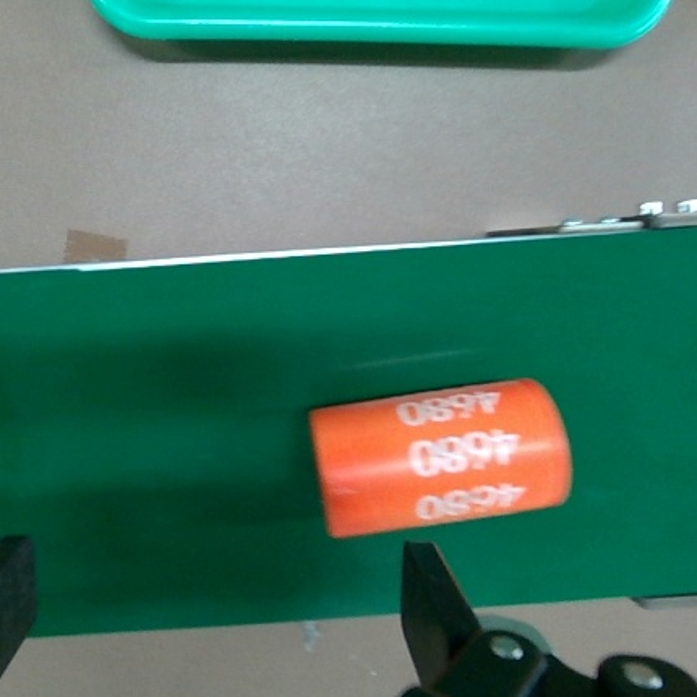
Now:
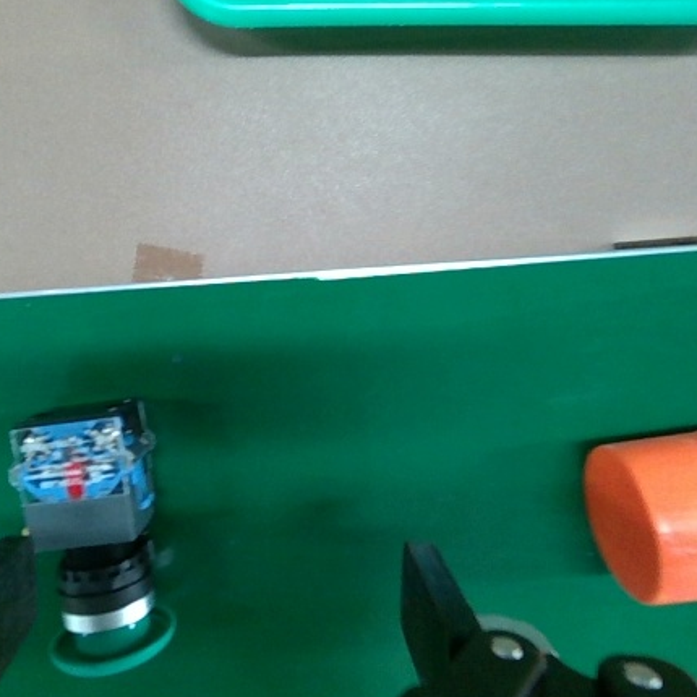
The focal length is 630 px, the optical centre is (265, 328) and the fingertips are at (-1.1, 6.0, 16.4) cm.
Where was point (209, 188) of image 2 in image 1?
[132, 180]
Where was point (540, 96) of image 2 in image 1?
[423, 102]
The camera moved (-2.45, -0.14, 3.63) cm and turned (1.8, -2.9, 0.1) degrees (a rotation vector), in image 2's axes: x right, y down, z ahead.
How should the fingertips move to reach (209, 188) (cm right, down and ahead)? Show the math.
Same point in image 1: (132, 180)
Lens distortion: small
Without the rotation = (132, 180) rotated by (-1.8, 2.9, -0.1) degrees = (166, 202)
Disparity in x = 166 - 209 = -43 px
Pixels from centre = 166 - 265 = -99 px
Depth = (focal length * move right - pixels from centre * move ahead) / disparity = (630 * (-2.45) - (-99) * 3.63) / (-43) = (-1543.5 - (-359.37)) / (-43) = -1184.13 / (-43) = 27.5 cm
Right of the camera = (x - centre x) * depth / focal length = (209 - 265) * 27.5 / 630 = -2.4 cm
Down from the camera = (y - centre y) * depth / focal length = (188 - 328) * 27.5 / 630 = -6.1 cm
From the fingertips = (right, down, depth) - fingertips = (-2.4, -6.1, 27.5) - (-1.1, 6.0, 16.4) = (-1.3, -12.1, 11.1) cm
Would the fingertips close on that exact spot? no
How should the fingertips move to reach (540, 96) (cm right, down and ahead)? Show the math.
Same point in image 1: (423, 102)
Lens distortion: small
Without the rotation = (423, 102) rotated by (-1.8, 2.9, -0.1) degrees = (455, 121)
Disparity in x = 455 - 540 = -85 px
Pixels from centre = 455 - 265 = 190 px
Depth = (focal length * move right - pixels from centre * move ahead) / disparity = (630 * (-2.45) - 190 * 3.63) / (-85) = (-1543.5 - 689.7) / (-85) = -2233.2 / (-85) = 26.3 cm
Right of the camera ~ 11.6 cm
Down from the camera ~ -9.8 cm
From the fingertips = (right, down, depth) - fingertips = (11.6, -9.8, 26.3) - (-1.1, 6.0, 16.4) = (12.7, -15.8, 9.9) cm
Would the fingertips close on that exact spot? no
